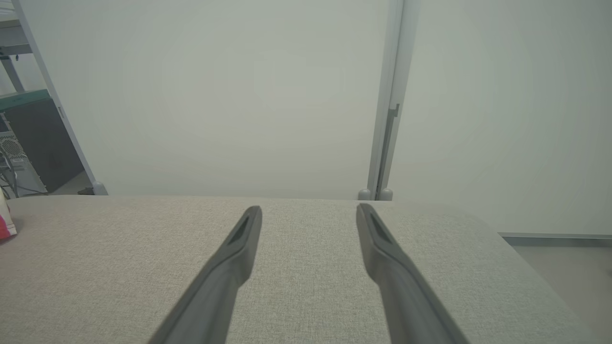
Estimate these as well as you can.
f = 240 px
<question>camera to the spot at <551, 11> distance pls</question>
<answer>51.1 cm</answer>
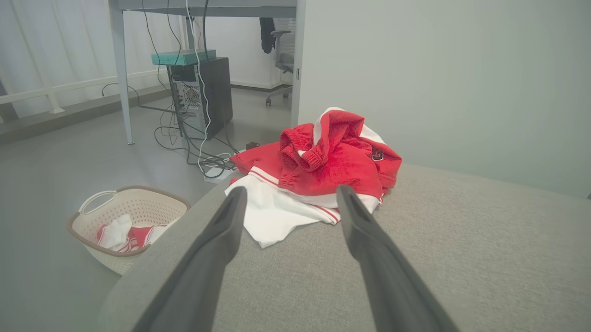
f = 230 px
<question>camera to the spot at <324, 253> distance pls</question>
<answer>27.4 cm</answer>
